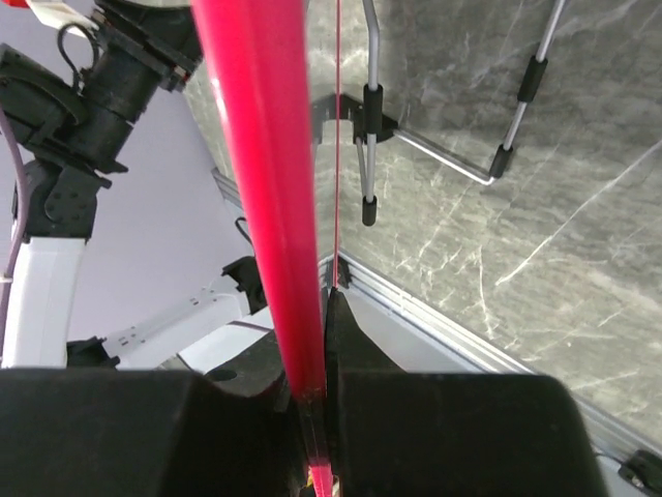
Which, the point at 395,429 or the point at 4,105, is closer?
the point at 395,429

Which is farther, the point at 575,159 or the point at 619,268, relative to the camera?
the point at 619,268

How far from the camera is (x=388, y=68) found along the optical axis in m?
0.330

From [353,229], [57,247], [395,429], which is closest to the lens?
[395,429]

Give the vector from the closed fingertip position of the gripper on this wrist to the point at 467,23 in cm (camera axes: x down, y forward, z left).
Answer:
(-16.1, 10.9, -8.7)

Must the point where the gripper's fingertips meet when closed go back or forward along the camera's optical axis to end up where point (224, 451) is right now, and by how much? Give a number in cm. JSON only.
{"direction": "back", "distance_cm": 10.8}

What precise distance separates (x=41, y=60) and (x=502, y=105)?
25.30 inches

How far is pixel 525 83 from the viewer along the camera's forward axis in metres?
0.250

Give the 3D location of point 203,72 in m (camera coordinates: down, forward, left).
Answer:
(-0.254, 0.591, 0.199)

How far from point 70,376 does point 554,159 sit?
0.301m

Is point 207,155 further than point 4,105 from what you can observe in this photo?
Yes

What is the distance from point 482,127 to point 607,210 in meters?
0.102

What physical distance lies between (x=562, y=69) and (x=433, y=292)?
0.312 m

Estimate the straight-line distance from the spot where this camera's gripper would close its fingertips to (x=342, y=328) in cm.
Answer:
4.5

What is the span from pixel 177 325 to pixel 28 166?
26.7 centimetres

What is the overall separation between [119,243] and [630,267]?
807mm

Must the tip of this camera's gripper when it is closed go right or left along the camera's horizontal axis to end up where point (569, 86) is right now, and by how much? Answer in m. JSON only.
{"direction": "right", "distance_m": 0.141}

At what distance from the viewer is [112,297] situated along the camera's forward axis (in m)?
0.824

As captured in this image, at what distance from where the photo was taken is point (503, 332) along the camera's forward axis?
44.7cm

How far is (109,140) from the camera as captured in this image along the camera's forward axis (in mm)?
401

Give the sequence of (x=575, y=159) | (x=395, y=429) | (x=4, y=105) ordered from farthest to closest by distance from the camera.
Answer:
(x=4, y=105) → (x=575, y=159) → (x=395, y=429)

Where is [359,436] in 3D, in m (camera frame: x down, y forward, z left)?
(0.014, 0.031, -0.002)

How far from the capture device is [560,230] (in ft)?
1.006

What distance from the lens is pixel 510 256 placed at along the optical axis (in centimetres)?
36.3

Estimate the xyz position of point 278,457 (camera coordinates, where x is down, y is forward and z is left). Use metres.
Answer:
(0.031, 0.060, 0.009)

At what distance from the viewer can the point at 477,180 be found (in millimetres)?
337

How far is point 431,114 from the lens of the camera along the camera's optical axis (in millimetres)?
327
